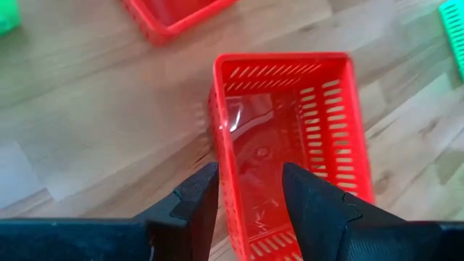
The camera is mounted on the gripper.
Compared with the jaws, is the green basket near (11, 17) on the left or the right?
left
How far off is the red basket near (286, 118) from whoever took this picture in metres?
0.214
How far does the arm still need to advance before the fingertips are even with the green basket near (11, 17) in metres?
0.057
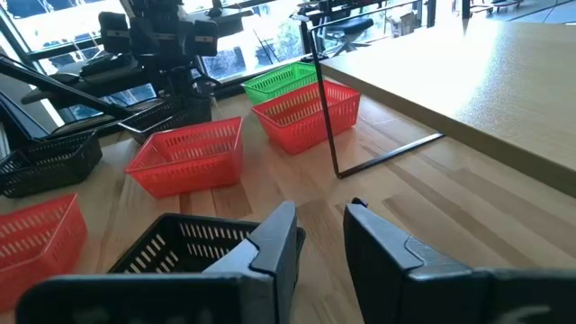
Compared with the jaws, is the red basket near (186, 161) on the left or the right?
left
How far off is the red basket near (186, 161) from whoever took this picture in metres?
0.386
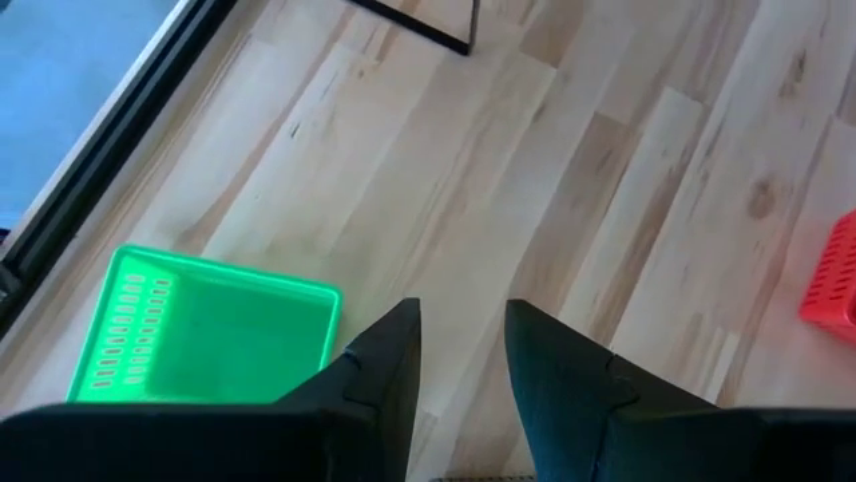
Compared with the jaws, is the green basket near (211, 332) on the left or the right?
left
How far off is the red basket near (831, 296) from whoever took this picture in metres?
0.299
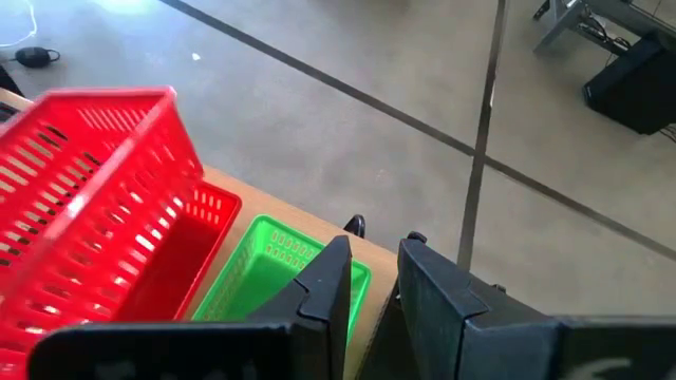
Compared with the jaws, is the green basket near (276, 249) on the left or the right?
left
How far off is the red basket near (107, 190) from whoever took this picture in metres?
0.222
